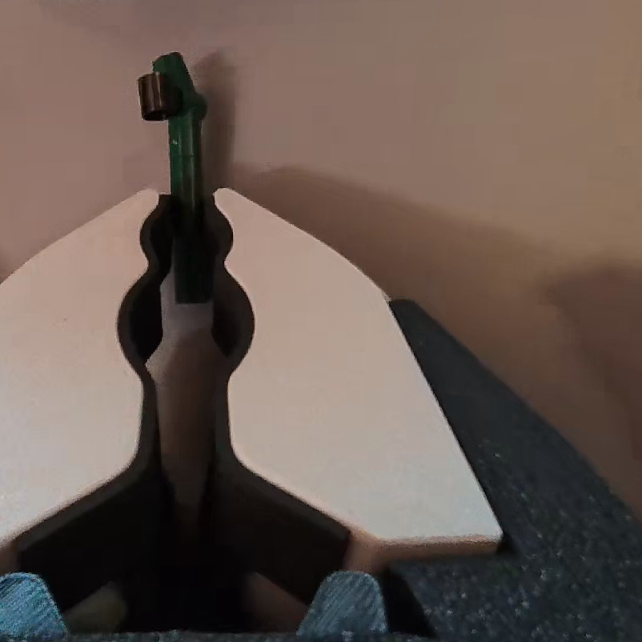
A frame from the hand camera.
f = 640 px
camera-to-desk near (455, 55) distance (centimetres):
15
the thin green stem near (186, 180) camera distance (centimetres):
13
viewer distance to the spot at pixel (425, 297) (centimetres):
14
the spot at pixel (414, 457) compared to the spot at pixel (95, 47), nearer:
spot at pixel (414, 457)
